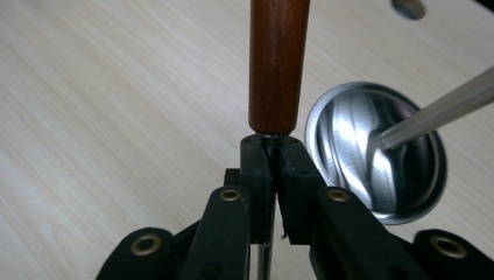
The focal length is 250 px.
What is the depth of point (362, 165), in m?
0.244
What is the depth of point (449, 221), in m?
0.239
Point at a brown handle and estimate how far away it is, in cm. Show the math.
Position in the image: (279, 15)
Opposite edges: (251, 67), (302, 67)
Size in pixels = 302 - 251 = 51 px
Real size ≈ 1.6 cm
Distance = focal length × real size / size in pixels = 250 × 1.6 / 51 = 7.8 cm
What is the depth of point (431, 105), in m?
0.189
